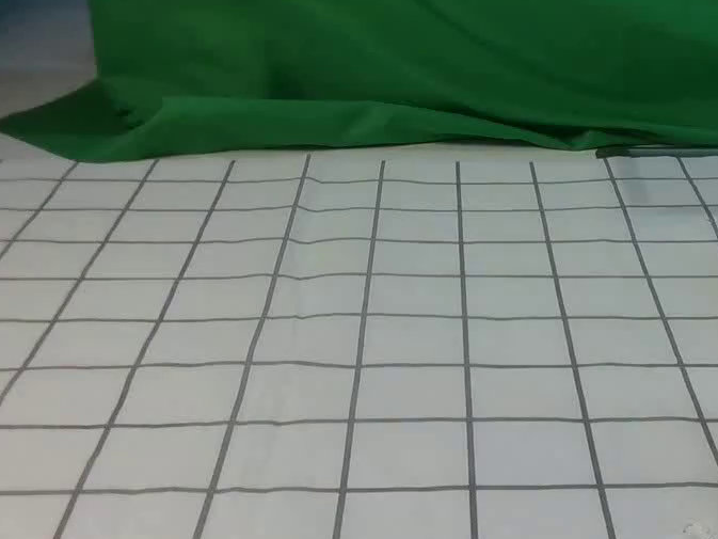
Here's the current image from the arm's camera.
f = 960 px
### depth of the surface at x=109, y=248
52.5 centimetres

### Tell me how far it is between the surface at x=241, y=373 and the surface at x=109, y=248.
14.4 centimetres

### Report the depth value at the surface at x=626, y=461.
35.3 centimetres

### Checking: how far is the surface at x=241, y=373 from my camera right now?
41.8 centimetres

### what depth is the surface at x=649, y=208 at
54.3 centimetres

### Now find how far the surface at x=580, y=354 is from the surface at x=649, y=208.
16.0 centimetres

### closer to camera: the surface at x=313, y=538 or the surface at x=580, y=354?
the surface at x=313, y=538

